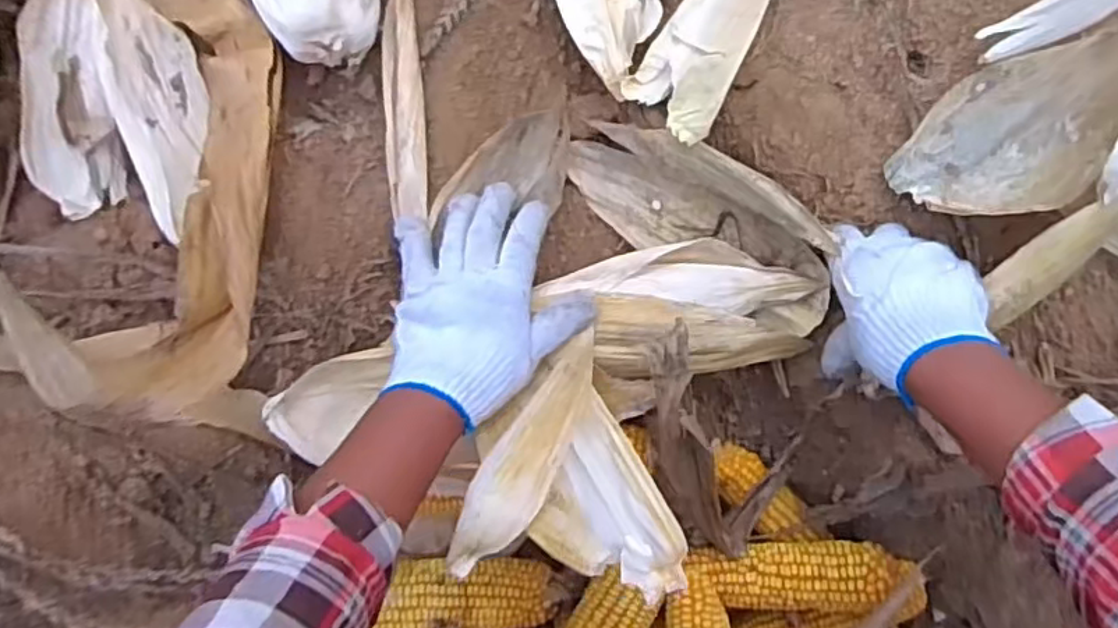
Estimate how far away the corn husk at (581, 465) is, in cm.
47.8
